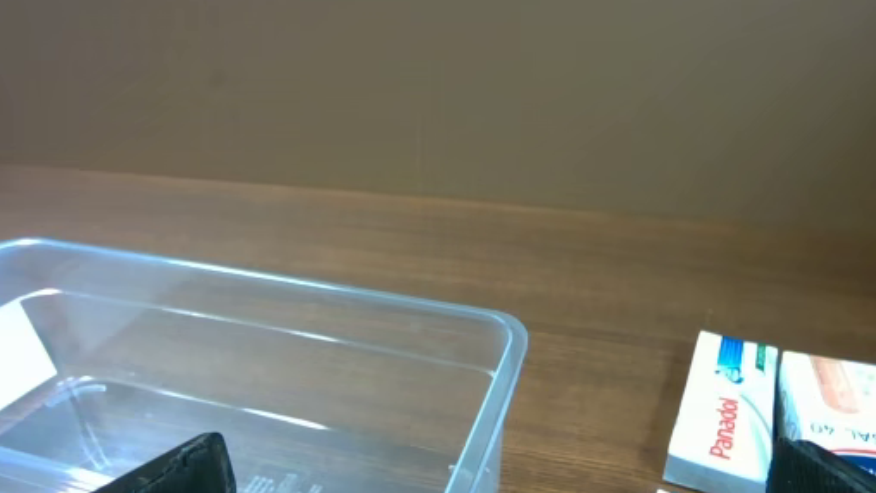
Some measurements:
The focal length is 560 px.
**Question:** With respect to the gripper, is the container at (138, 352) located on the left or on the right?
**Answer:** left

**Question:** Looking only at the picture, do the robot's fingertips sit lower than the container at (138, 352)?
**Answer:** yes

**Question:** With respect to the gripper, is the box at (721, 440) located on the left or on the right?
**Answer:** right

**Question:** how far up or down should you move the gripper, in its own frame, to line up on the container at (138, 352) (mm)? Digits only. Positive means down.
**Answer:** 121

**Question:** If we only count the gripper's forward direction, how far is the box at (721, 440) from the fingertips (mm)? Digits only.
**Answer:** 157

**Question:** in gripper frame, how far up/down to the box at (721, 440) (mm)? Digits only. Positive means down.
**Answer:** 139

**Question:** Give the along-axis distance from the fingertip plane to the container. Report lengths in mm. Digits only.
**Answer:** 210

